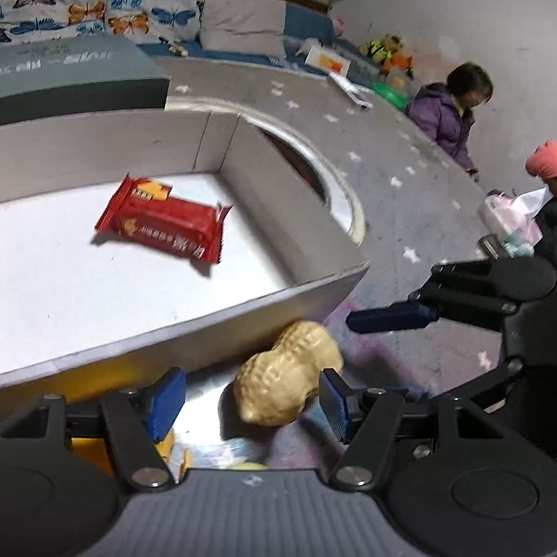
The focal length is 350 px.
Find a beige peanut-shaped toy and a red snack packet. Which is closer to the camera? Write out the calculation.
Beige peanut-shaped toy: pixel (273, 386), depth ≈ 16.5 cm
Red snack packet: pixel (143, 211), depth ≈ 21.7 cm
Comparison: 16.5 < 21.7
Closer to the camera: beige peanut-shaped toy
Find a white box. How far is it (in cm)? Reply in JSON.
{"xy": [1, 300], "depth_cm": 17.4}
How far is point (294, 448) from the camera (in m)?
0.186
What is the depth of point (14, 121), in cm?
21.1
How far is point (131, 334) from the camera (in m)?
0.193
